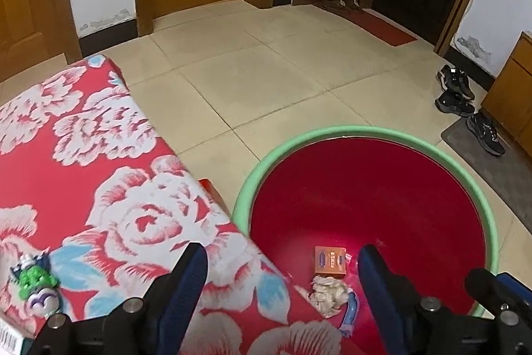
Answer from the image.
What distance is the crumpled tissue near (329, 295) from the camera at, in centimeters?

38.6 centimeters.

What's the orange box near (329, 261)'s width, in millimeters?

Approximately 49 millimeters.

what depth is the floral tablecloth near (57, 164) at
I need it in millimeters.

That's 181 millimeters.

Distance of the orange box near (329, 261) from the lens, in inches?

Around 16.1 inches.

